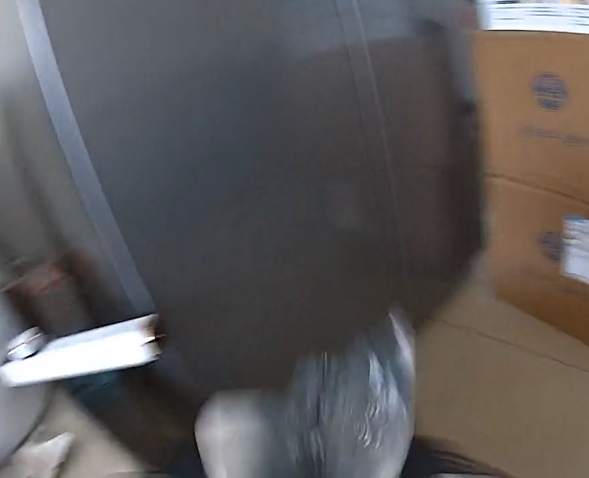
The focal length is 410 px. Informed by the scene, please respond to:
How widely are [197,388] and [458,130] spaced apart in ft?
2.334

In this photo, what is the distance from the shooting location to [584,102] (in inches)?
21.14

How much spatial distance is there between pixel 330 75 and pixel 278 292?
297mm

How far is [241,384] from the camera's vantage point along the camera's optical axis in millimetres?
493

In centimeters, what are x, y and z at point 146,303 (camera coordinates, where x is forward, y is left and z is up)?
(39.6, 15.0, -6.2)

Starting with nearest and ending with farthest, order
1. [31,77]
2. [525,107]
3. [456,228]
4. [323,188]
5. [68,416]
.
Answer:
[31,77], [68,416], [323,188], [525,107], [456,228]

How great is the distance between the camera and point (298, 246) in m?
0.530

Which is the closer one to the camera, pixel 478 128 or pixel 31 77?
pixel 31 77

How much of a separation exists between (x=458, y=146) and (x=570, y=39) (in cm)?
35.3

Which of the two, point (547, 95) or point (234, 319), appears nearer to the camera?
point (234, 319)

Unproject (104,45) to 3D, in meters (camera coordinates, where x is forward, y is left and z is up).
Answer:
(0.322, 0.173, 0.185)

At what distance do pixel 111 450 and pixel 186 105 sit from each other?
36.1 centimetres

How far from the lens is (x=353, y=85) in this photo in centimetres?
56.1

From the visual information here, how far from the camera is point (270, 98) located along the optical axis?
1.528 ft

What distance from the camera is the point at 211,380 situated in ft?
1.513

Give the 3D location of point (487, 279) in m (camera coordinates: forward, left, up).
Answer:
(0.956, -0.485, -0.089)

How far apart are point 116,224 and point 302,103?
0.272 metres

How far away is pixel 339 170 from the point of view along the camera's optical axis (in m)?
0.567

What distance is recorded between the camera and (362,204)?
61.3 cm

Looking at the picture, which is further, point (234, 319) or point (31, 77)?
point (234, 319)

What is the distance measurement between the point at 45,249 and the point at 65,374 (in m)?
0.619

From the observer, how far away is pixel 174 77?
1.242 ft

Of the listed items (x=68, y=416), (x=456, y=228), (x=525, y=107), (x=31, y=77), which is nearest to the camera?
(x=31, y=77)
